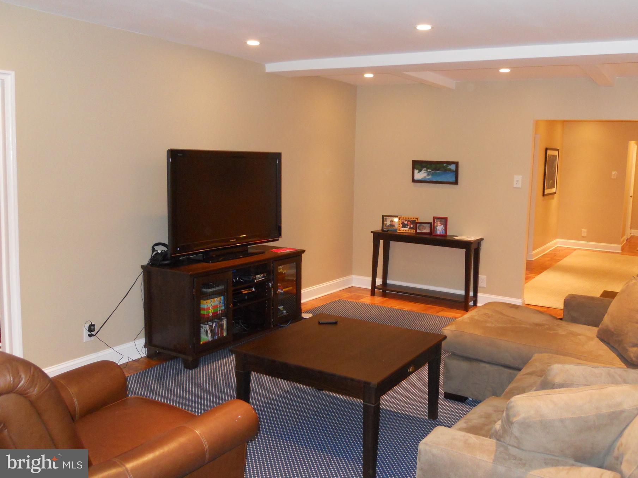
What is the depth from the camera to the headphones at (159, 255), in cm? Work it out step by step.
Edges: (159, 242), (159, 265)
True size across the line of sight ≈ 17.5 cm
Size in pixels = 265 - 242 = 23 px
Focal length ≈ 580 px
Distance = focal length × true size / size in pixels = 580 × 17.5 / 23 = 441.3 cm
